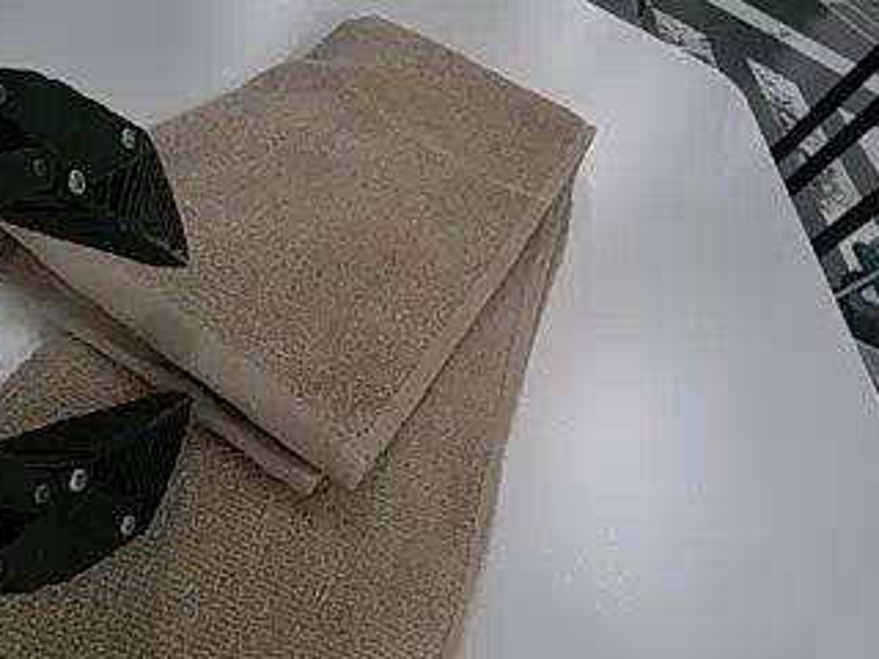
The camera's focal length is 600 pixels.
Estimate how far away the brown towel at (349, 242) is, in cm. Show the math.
Physical span ≈ 16.8 cm
Opposite edges: (178, 118), (467, 328)
Span in pixels = √((467 − 178)² + (328 − 118)²) = 357 px
Depth = focal length × physical span / span in pixels = 600 × 16.8 / 357 = 28.2 cm
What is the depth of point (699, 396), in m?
0.317
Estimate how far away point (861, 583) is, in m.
0.279
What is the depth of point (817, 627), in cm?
25.4
